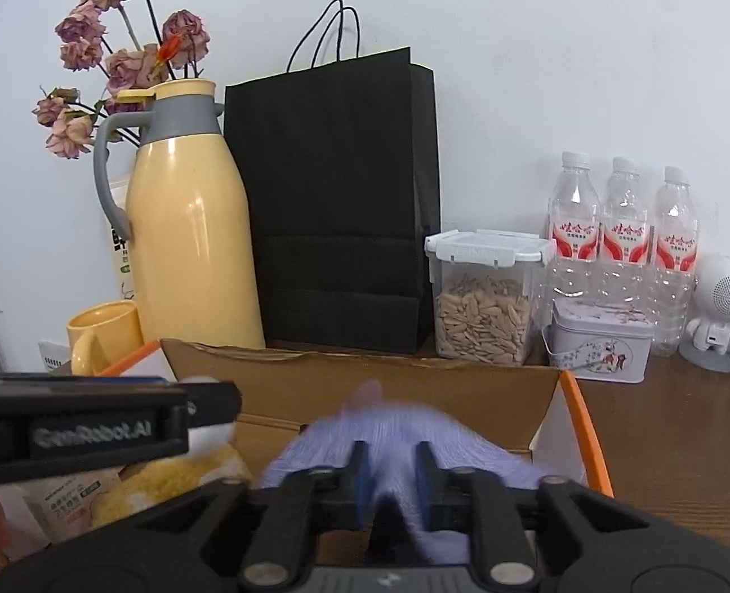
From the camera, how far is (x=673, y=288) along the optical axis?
1.254 feet

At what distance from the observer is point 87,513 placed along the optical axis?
17.3cm

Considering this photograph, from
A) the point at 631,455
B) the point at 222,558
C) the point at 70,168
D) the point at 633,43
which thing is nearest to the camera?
the point at 222,558

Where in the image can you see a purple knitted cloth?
(390, 429)

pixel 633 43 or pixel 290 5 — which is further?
pixel 290 5

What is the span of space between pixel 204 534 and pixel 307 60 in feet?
1.940

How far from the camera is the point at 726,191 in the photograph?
1.193 feet

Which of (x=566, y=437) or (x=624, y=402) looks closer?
(x=566, y=437)

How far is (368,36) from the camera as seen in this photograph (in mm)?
482

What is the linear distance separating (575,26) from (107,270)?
3.074 ft

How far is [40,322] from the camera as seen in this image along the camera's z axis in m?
0.997

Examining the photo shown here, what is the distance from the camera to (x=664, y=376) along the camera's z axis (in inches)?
14.19

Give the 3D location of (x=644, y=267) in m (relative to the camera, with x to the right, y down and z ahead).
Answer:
(0.310, -0.043, 0.396)

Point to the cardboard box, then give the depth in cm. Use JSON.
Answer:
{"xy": [367, 385], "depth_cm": 28.8}

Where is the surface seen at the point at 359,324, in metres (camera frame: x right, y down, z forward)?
(-0.006, 0.031, 0.470)

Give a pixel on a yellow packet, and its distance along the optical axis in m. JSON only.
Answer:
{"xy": [164, 486], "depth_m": 0.178}

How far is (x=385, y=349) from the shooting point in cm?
46.6

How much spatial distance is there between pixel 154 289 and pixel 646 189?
54.6 centimetres

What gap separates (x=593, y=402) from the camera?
32.9 centimetres

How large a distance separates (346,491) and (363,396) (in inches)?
8.23
